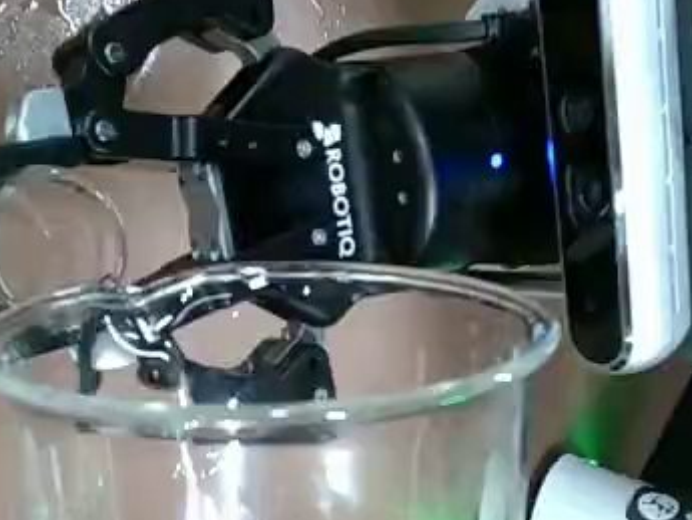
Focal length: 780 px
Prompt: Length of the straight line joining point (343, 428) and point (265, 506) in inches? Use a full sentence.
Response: Taking depth into account, point (343, 428) and point (265, 506) are 0.7 inches apart.

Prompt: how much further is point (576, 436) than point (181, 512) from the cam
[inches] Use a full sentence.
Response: The depth of point (576, 436) exceeds that of point (181, 512) by 29.8 inches.

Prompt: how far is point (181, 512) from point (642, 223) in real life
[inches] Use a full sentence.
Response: distance from point (642, 223) to point (181, 512) is roughly 5.6 inches

